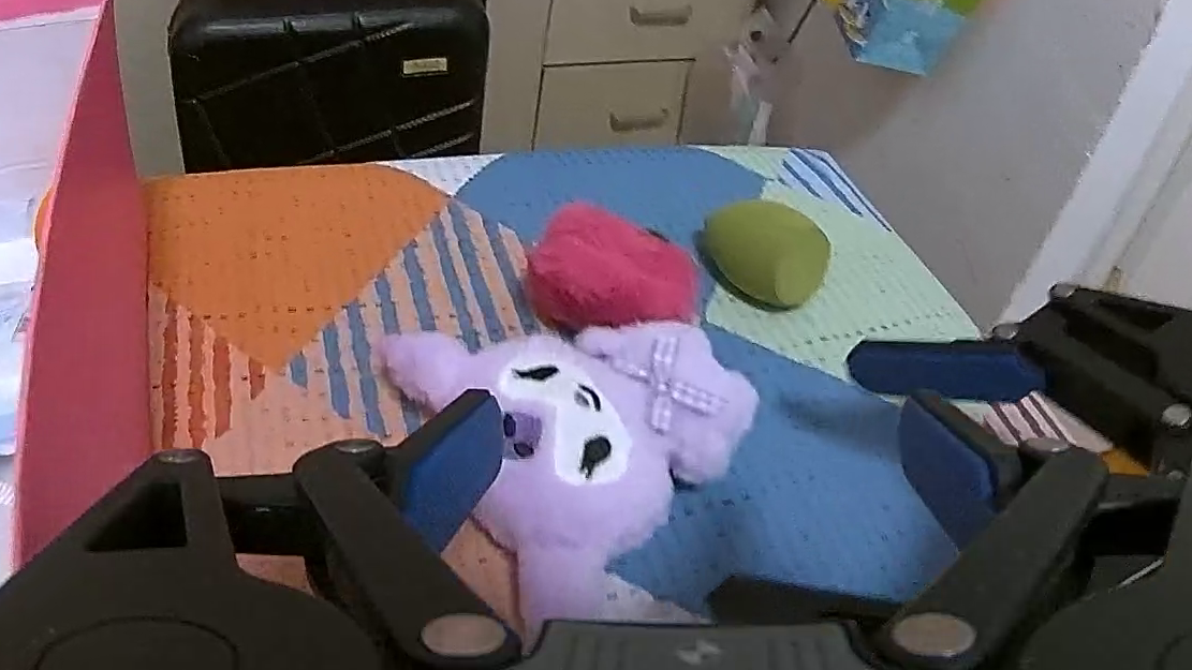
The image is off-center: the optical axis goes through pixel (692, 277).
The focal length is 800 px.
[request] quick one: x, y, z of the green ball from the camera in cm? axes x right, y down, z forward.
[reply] 2.9, 1.3, 32.0
